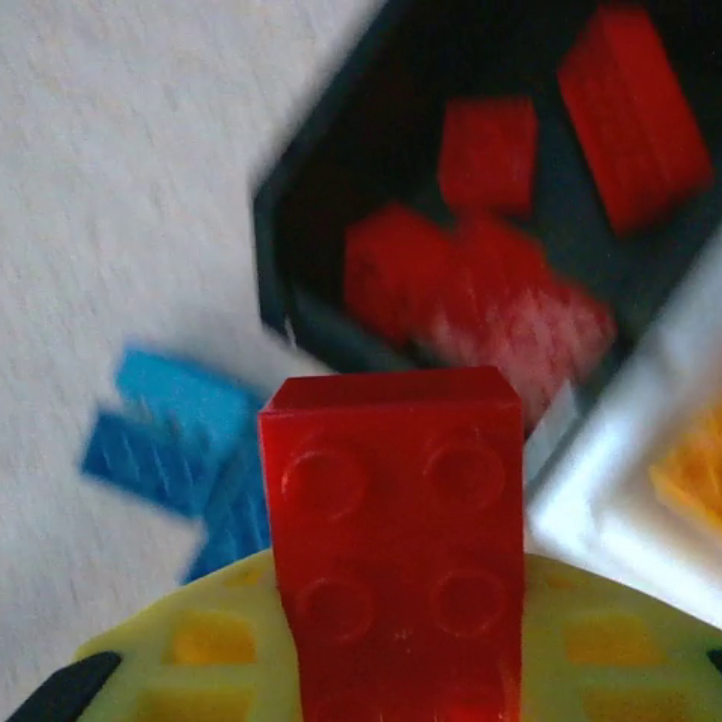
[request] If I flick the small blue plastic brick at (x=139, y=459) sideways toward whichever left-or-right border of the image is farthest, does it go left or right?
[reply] right
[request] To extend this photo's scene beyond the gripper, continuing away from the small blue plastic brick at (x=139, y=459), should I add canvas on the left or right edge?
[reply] right
